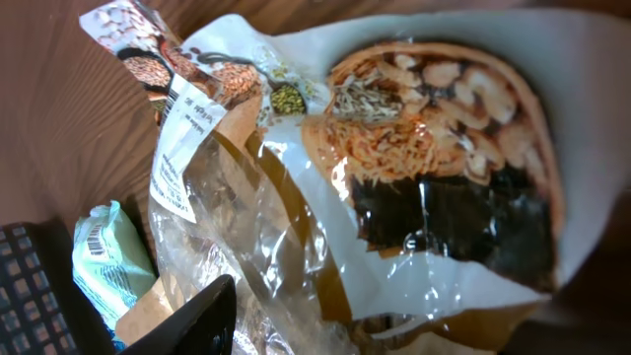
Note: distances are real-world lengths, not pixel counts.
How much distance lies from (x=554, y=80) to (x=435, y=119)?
0.02 m

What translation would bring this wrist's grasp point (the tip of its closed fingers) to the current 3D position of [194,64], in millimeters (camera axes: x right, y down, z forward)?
(-36, -69, 4)

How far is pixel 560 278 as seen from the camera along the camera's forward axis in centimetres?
6.4

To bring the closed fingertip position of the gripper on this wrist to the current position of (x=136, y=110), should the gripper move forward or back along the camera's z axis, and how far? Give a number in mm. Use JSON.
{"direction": "forward", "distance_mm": 92}

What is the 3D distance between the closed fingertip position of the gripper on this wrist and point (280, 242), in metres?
0.02

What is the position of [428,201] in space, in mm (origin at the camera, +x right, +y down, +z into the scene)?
(25, 6, 69)

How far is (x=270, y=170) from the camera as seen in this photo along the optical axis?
8.8 centimetres

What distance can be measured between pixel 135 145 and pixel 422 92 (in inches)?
7.57

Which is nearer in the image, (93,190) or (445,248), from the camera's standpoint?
(445,248)

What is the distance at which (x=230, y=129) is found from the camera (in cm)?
9.6

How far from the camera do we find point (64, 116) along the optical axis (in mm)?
301

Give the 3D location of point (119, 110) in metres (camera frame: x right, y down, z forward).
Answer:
(-0.124, -0.042, 0.204)

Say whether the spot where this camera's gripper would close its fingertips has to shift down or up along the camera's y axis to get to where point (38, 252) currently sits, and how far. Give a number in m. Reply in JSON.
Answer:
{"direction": "down", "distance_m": 0.085}

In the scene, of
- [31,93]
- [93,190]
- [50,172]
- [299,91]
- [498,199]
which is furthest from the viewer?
[50,172]

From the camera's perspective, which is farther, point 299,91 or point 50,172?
point 50,172

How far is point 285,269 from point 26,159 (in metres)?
0.69

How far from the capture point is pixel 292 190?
0.277ft

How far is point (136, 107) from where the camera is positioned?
0.610 ft

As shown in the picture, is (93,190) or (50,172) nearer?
(93,190)

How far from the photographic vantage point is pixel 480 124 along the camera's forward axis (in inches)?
2.45

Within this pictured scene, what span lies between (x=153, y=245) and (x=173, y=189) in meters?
0.15

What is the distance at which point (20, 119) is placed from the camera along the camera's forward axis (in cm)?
47.8

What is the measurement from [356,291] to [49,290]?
604mm

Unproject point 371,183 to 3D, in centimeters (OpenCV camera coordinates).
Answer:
(1.4, 0.2, 7.4)

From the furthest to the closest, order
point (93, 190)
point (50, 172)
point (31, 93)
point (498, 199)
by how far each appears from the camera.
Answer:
point (50, 172) → point (31, 93) → point (93, 190) → point (498, 199)

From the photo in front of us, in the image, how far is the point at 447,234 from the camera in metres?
0.07
